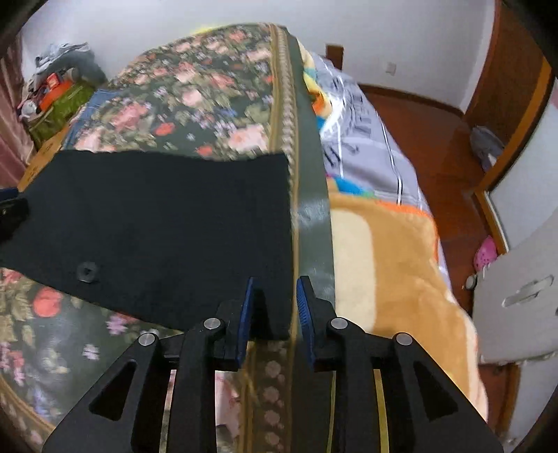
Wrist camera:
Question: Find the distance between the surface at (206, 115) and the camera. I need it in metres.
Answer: about 0.286 m

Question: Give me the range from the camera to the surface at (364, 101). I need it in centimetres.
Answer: about 30.5 cm

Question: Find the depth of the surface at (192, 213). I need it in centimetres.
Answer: about 17.8 cm

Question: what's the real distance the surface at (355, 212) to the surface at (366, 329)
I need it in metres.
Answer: about 0.103 m

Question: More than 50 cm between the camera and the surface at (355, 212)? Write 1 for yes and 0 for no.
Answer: 0

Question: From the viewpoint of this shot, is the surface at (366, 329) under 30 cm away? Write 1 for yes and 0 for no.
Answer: 1

